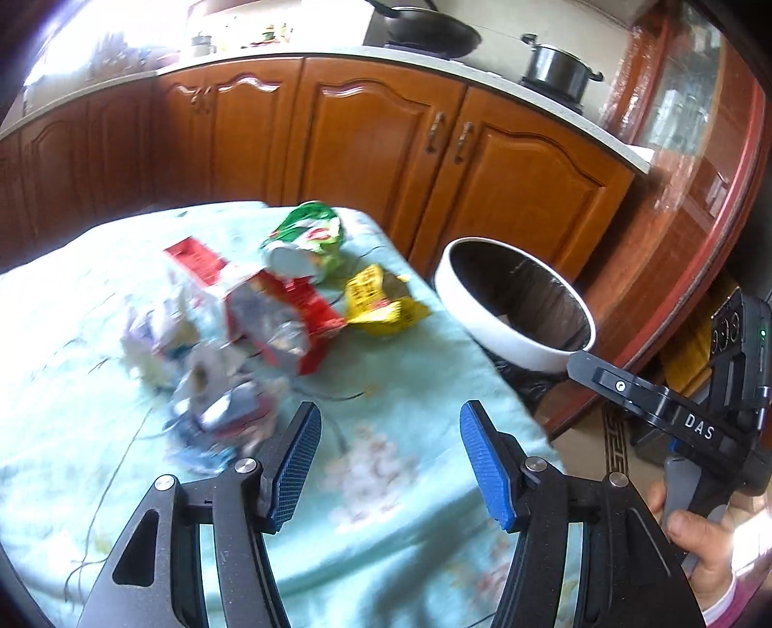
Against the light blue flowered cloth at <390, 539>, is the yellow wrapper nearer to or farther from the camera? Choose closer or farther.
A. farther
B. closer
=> A
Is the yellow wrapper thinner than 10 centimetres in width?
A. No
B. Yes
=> B
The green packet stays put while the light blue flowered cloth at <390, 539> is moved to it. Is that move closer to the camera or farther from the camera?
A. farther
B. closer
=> A
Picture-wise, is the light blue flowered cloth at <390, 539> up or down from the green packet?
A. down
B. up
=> A
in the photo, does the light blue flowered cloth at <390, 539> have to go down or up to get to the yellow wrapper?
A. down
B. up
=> B
